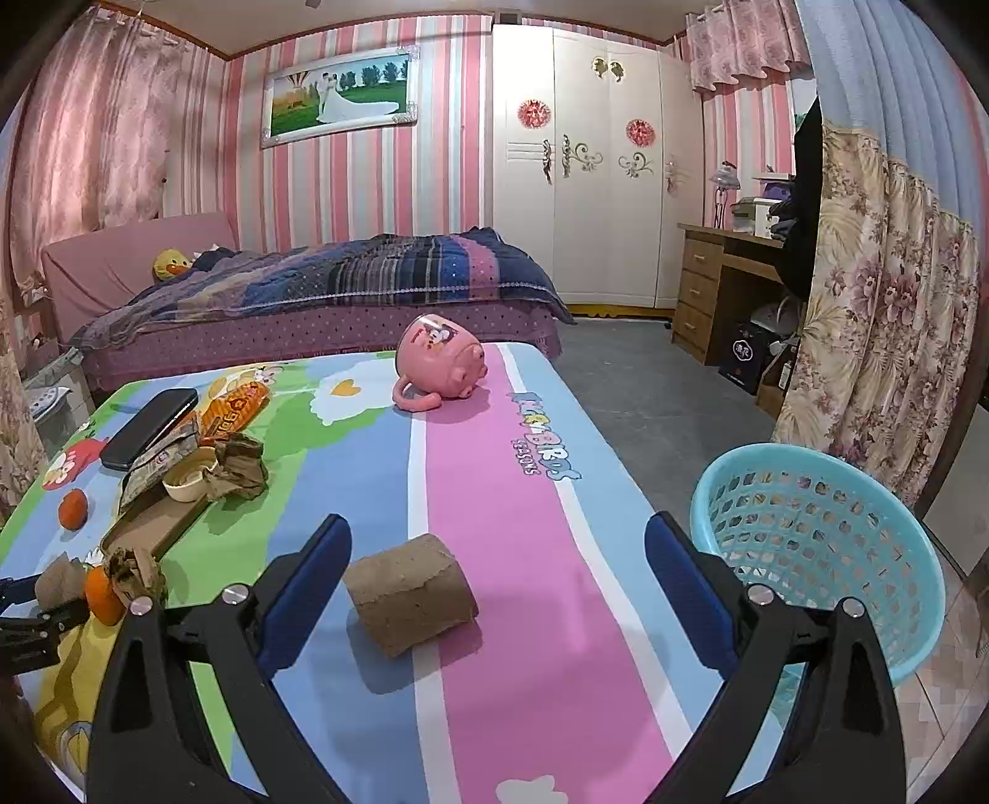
[request] Which of the black phone at pixel (173, 403) or the brown cardboard-like roll at pixel (410, 593) is the shorter distance from the camera?
[reply] The brown cardboard-like roll sits closer.
[request] What gripper opening do I need for the pink toy at pixel (437, 359), in cm?
[reply] It measures about 9.1cm.
[request] Distance, the pink toy at pixel (437, 359) to the blue basket at pixel (802, 523), in cm?
[reply] Looks like 40.8cm.
